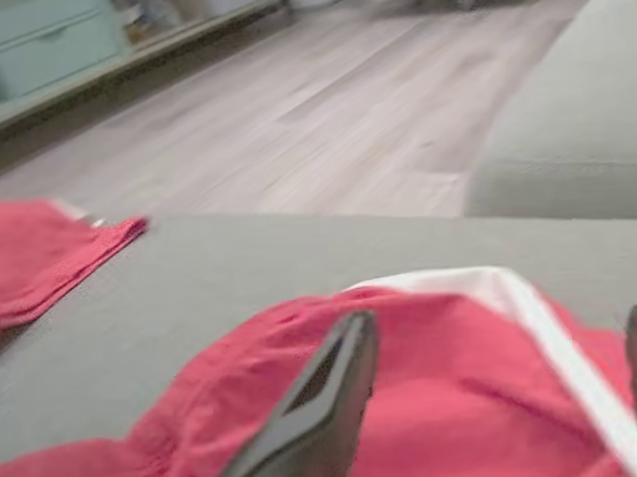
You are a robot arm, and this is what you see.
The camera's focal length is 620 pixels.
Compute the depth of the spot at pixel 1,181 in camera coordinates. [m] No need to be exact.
It's 2.12 m away.

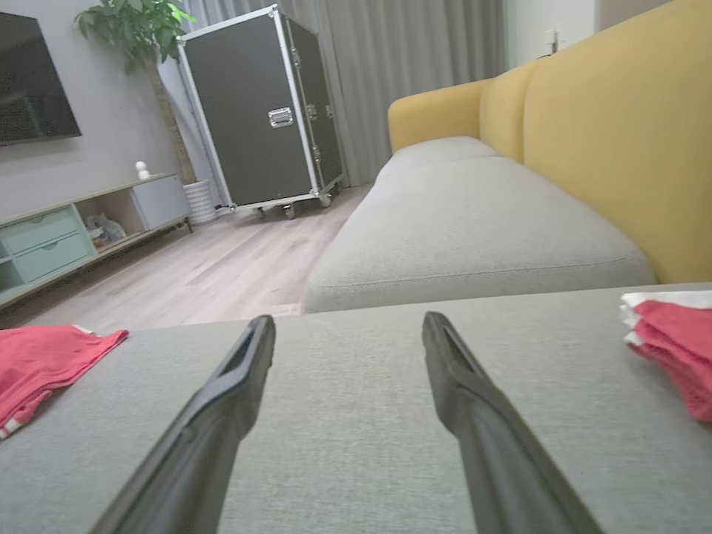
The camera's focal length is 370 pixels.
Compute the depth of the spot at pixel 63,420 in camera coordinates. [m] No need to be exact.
It's 0.31 m away.

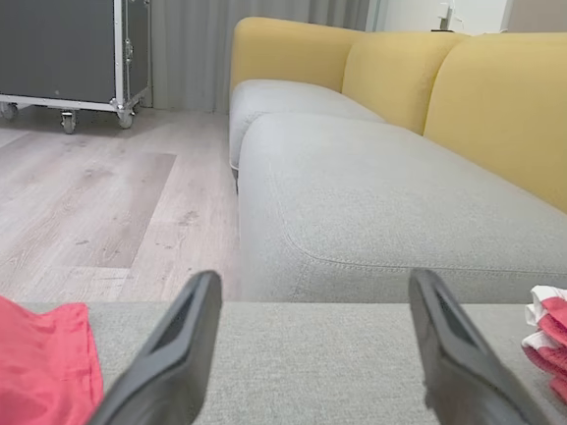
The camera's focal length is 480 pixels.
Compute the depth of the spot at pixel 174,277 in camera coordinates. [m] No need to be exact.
It's 1.17 m away.

